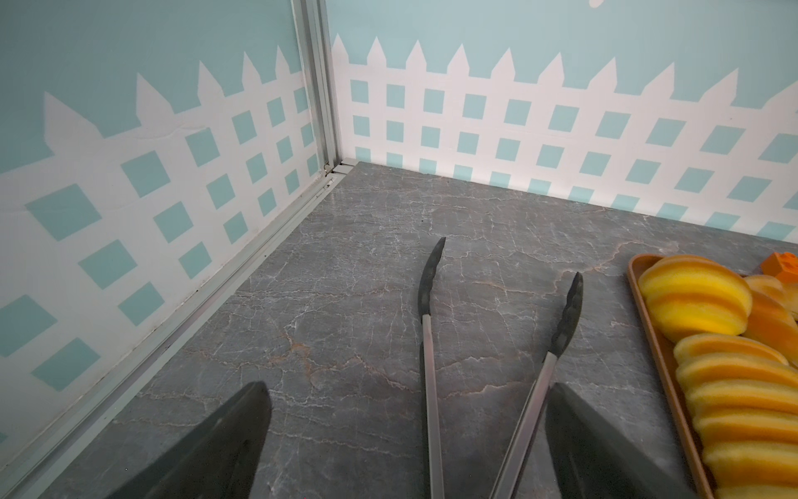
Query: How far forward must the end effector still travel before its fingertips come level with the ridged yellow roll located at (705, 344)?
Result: 0.077 m.
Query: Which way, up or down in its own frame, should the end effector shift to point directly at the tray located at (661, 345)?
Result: Down.
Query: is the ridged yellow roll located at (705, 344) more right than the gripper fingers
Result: Yes.
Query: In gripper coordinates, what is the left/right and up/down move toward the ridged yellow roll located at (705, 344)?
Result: Right: 0.207 m / down: 0.057 m.
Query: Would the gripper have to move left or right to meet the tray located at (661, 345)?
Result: Right.
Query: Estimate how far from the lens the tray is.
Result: 0.226 m.
